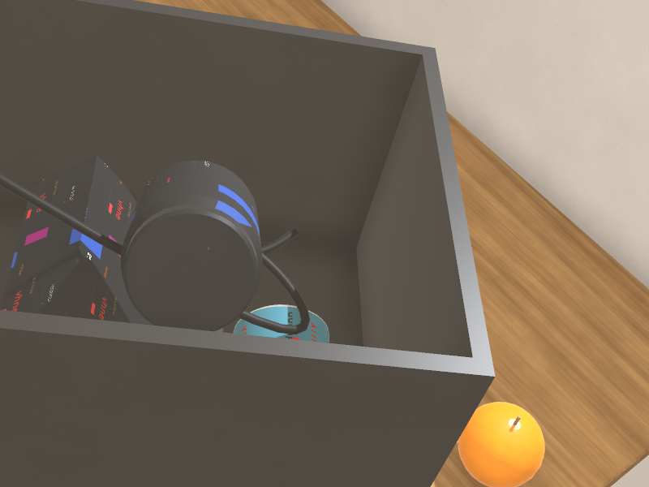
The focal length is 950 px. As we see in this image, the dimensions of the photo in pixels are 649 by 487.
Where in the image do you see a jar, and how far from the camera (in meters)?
[192,247], 0.534 meters

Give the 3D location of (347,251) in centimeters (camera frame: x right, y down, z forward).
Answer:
(2.1, 0.7, 85.7)

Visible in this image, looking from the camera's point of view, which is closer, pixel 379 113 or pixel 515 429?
pixel 515 429

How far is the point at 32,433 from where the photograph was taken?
0.542m

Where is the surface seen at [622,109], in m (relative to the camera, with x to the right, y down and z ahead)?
(0.274, -0.123, 0.867)

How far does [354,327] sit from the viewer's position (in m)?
0.799

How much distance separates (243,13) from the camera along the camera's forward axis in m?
1.081

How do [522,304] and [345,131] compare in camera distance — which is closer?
[345,131]

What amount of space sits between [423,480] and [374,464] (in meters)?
0.039

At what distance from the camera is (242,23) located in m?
0.687

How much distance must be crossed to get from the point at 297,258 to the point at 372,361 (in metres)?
0.342

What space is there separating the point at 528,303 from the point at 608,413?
123mm

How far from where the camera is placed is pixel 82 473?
577 mm

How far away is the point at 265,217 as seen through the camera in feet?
2.727

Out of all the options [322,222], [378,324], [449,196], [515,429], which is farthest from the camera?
[322,222]

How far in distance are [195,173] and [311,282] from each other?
0.821 ft

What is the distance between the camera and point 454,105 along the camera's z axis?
3.386 feet

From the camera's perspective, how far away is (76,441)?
55.0 cm
